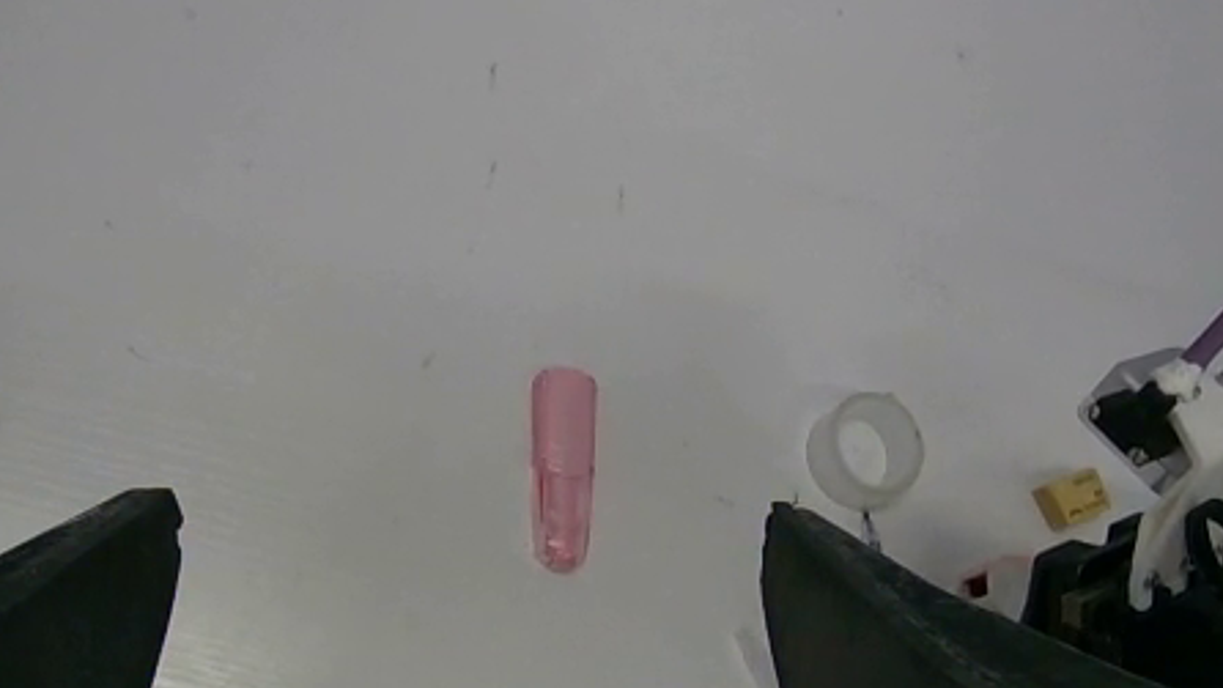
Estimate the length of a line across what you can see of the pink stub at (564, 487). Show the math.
Physical size ≈ 8.5 cm
Opposite edges: (564, 368), (564, 571)
Apparent size = 571 − 368 = 203 px
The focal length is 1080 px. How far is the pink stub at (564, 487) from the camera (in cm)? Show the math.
Distance from the camera = focal length × physical size ÷ apparent size = 1080 × 8.5 ÷ 203 = 45.2 cm
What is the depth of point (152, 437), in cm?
40.7
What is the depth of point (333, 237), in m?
0.461
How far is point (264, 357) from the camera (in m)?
0.432
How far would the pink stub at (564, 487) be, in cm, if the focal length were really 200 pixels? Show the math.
Distance from the camera = focal length × physical size ÷ apparent size = 200 × 8.5 ÷ 203 = 8.4 cm
